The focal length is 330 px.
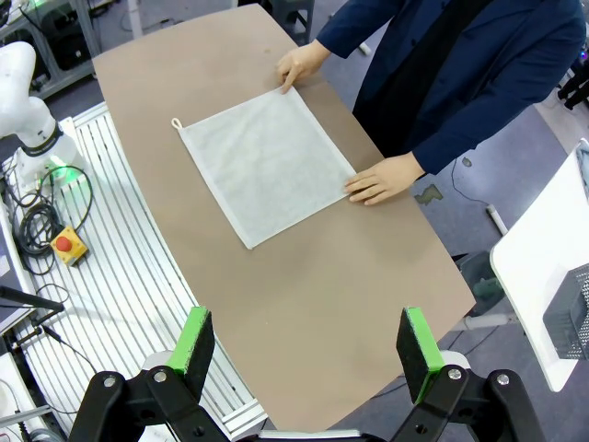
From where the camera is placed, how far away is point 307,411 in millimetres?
639

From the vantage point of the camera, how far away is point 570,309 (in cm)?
74.2

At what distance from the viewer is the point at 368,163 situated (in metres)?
0.86

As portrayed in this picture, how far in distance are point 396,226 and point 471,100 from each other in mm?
365

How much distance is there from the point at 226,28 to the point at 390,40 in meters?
0.52

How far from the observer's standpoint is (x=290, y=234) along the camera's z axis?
0.75 m

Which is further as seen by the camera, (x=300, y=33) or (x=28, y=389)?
(x=300, y=33)

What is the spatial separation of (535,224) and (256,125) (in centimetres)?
96.7

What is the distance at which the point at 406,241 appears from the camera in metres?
0.81

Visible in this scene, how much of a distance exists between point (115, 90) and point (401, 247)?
2.878 ft

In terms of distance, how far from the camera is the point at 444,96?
695 millimetres

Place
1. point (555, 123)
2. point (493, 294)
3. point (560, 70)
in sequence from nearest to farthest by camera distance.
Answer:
point (560, 70) → point (493, 294) → point (555, 123)

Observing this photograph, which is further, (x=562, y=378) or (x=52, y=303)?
(x=562, y=378)

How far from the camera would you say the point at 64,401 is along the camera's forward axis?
0.64 metres

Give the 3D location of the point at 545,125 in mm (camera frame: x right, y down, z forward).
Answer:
(2529, -1044, 2592)

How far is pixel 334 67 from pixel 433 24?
1.66 metres

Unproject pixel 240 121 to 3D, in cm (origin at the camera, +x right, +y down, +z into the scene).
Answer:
(-14.2, -27.6, 82.0)

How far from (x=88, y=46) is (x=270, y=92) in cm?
142.8

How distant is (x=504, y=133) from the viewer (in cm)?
233.5

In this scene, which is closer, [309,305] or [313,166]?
[309,305]

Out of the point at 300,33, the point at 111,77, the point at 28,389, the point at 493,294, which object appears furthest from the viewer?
the point at 300,33

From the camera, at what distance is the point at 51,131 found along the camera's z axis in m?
0.68

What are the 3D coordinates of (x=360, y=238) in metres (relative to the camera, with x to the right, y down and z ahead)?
(0.153, 0.025, 0.784)
